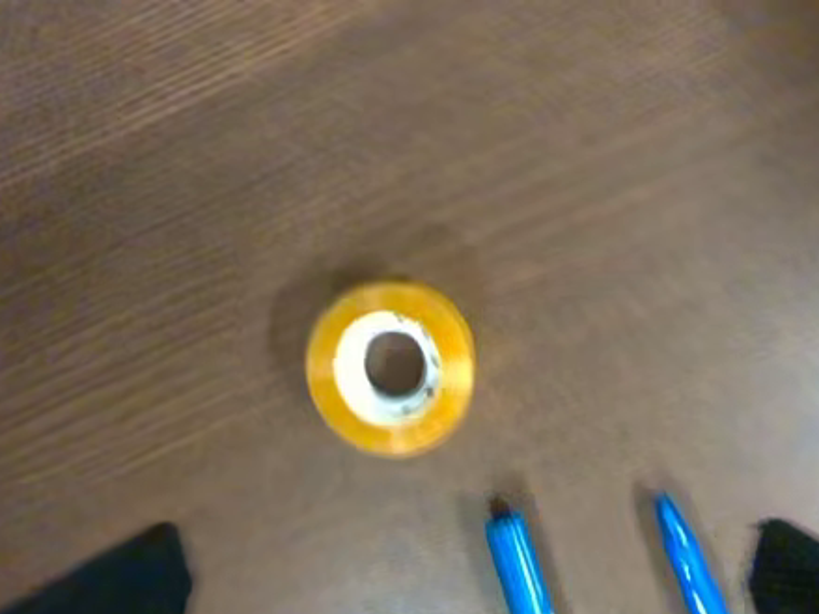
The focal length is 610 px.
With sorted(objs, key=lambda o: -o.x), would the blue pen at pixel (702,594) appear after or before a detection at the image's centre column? before
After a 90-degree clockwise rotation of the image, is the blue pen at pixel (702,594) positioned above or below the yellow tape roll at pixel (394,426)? below
